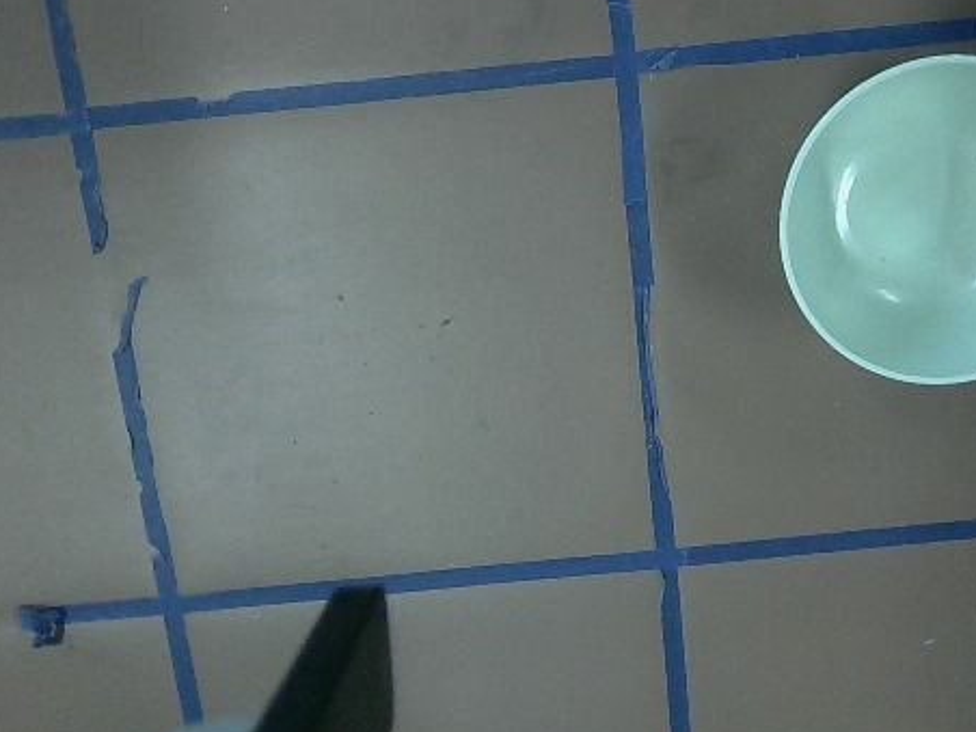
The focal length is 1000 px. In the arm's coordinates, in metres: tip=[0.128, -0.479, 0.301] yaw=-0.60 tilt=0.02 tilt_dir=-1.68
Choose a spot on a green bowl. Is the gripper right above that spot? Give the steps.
Green bowl: pixel (946, 199)
Spot straight below the gripper: (634, 281)
Offset right in the image ≈ 0.143 m
Offset up in the image ≈ 0.035 m
Image right, in the arm's axes = (cos(yaw), sin(yaw)) = (cos(-0.60), sin(-0.60)) = (0.825, -0.565)
Image up, in the arm's axes = (-sin(yaw), cos(yaw)) = (0.565, 0.825)
Move = offset right × image right + offset up × image up = 0.143 × (0.825, -0.565) + 0.035 × (0.565, 0.825) = (0.138, -0.052) m
Goal = tip + move = (0.128, -0.479) + (0.138, -0.052) = (0.266, -0.531) m
Distance to move = √(0.138² + (-0.052)²) = 0.147 m
Lined up (within 0.02 m)? 0.147 ≥ 0.02, so no
